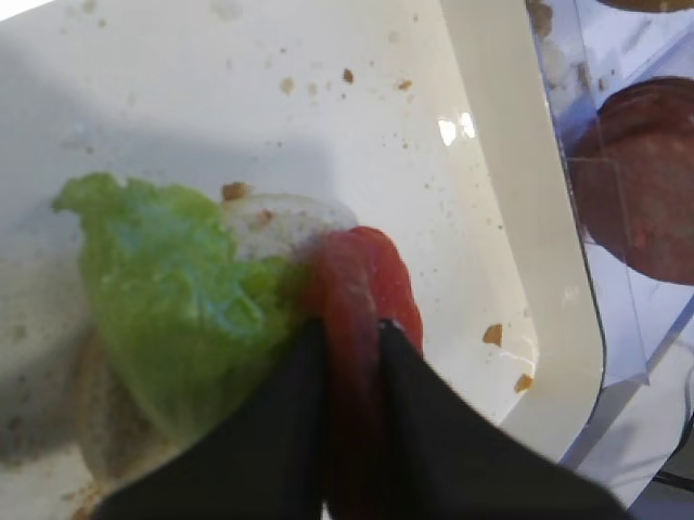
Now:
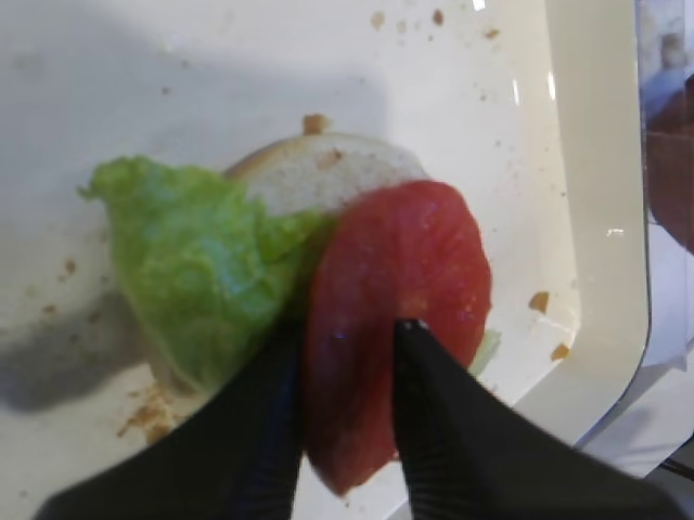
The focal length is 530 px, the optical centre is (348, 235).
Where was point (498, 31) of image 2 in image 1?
[410, 82]
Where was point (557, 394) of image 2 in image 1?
[527, 426]
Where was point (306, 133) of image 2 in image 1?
[228, 200]
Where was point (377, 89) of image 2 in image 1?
[297, 150]
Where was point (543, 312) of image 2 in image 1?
[499, 345]
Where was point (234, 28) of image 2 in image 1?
[140, 109]
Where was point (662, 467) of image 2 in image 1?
[656, 481]
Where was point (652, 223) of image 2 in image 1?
[590, 243]
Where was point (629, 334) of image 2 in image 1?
[587, 355]
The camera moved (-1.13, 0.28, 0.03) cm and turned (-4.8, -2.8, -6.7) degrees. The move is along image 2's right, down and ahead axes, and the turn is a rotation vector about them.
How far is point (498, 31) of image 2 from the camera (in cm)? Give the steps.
Match in image 1: (410, 82)
Lens distortion: small
Corrected for the turn = (410, 82) rotated by (4.8, 2.8, 6.7) degrees = (459, 41)
Parallax in x = 459 − 498 = -39 px
Pixels from centre = 459 − 348 = 111 px
Depth = (focal length × move right − pixels from centre × move ahead) ÷ parallax = (530 × (-1.13) − 111 × 0.03) ÷ (-39) = (-598.9 − 3.33) ÷ (-39) = -602.23 ÷ (-39) = 15.4 cm
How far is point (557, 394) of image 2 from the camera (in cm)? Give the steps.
Match in image 1: (527, 426)
Lens distortion: small
Corrected for the turn = (527, 426) rotated by (4.8, 2.8, 6.7) degrees = (530, 401)
Parallax in x = 530 − 557 = -27 px
Pixels from centre = 530 − 348 = 182 px
Depth = (focal length × move right − pixels from centre × move ahead) ÷ parallax = (530 × (-1.13) − 182 × 0.03) ÷ (-27) = (-598.9 − 5.46) ÷ (-27) = -604.36 ÷ (-27) = 22.4 cm
